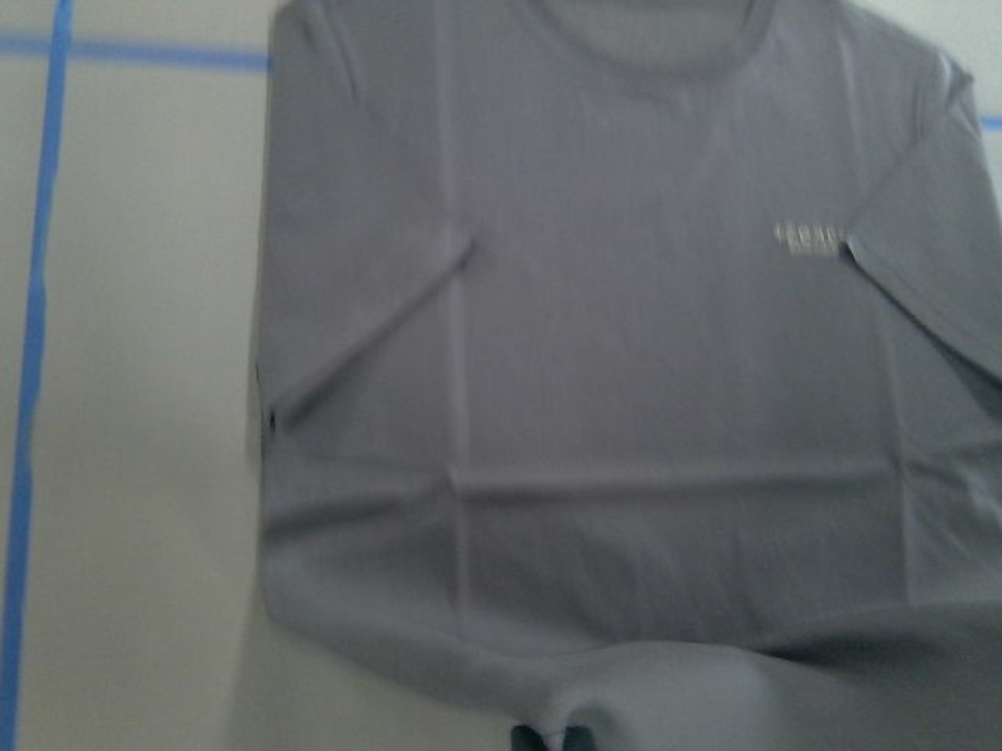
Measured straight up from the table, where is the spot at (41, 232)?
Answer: 0.0 cm.
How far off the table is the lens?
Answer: 40.5 cm.
